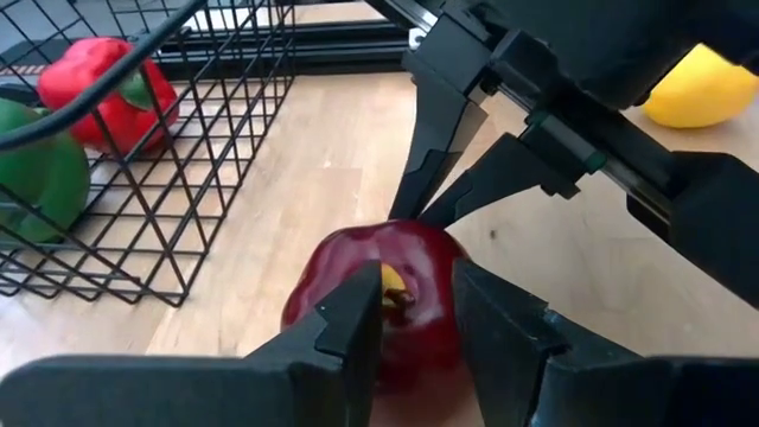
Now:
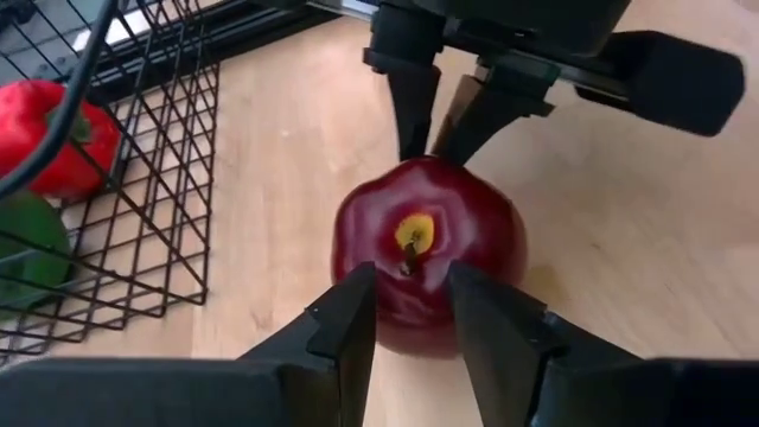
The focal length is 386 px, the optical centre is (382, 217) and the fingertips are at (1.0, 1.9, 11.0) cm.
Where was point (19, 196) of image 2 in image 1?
[60, 138]
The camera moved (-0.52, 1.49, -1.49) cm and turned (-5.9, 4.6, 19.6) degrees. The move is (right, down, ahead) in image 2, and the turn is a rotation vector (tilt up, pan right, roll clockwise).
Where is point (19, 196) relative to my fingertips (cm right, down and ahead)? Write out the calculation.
Match in image 1: (60, 138)
Lens distortion: small
Without the rotation = (60, 138) rotated by (5.9, -4.6, -19.6) degrees = (-16, 219)
Disparity in x = -16 - 19 = -35 px
Pixels from centre = -16 - 382 = -398 px
Depth = (focal length · move right - pixels from centre · move ahead) / disparity = (386 · (-0.52) - (-398) · (-1.49)) / (-35) = (-200.72 - 593.02) / (-35) = -793.74 / (-35) = 22.7 cm
Right of the camera ≈ -21.7 cm
Down from the camera ≈ -1.3 cm
Offset = (right, down, depth) - fingertips = (-21.7, -1.3, 22.7) - (1.0, 1.9, 11.0) = (-22.7, -3.2, 11.7) cm
Between the fingers? no
